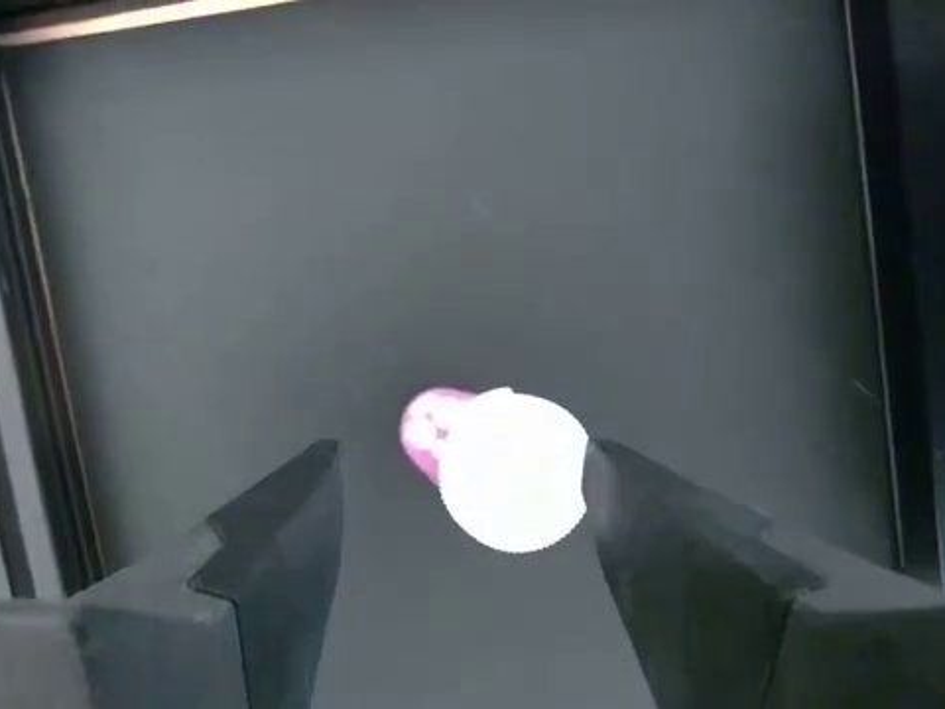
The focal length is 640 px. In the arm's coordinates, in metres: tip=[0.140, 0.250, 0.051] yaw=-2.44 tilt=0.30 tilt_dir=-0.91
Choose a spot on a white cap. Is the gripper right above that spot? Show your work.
White cap: pixel (540, 501)
Where the gripper would land: (461, 472)
Gap right in the picture ≈ 0.012 m
Gap up in the picture ≈ -0.003 m
Picture right, in the arm's axes = (cos(yaw), sin(yaw)) = (cos(-2.44), sin(-2.44)) = (-0.764, -0.645)
Picture up, in the arm's axes = (-sin(yaw), cos(yaw)) = (0.645, -0.764)
Move = gap right × picture right + gap up × picture up = 0.012 × (-0.764, -0.645) + (-0.003) × (0.645, -0.764) = (-0.011, -0.005) m
Target = tip + move = (0.140, 0.250) + (-0.011, -0.005) = (0.129, 0.245) m
Distance to move = √((-0.011)² + (-0.005)²) = 0.012 m
Lined up (within 0.02 m)? 0.012 < 0.02, so yes
